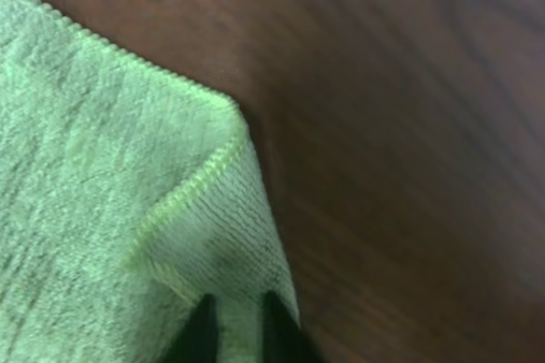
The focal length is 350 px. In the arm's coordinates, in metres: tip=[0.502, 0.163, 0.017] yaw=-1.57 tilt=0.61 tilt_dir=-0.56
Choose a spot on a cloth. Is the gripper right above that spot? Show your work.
Cloth: pixel (82, 209)
Going straight down, the gripper lands at: (209, 299)
Offset right in the image ≈ -0.041 m
Offset up in the image ≈ 0.030 m
Image right, in the arm's axes = (cos(yaw), sin(yaw)) = (cos(-1.57), sin(-1.57)) = (0.001, -1.000)
Image up, in the arm's axes = (-sin(yaw), cos(yaw)) = (1.000, 0.001)
Move = offset right × image right + offset up × image up = -0.041 × (0.001, -1.000) + 0.030 × (1.000, 0.001) = (0.030, 0.041) m
Target = tip + move = (0.502, 0.163) + (0.030, 0.041) = (0.532, 0.204) m
Length of the move = √(0.030² + 0.041²) = 0.051 m
Lined up (within 0.02 m)? 0.051 ≥ 0.02, so no
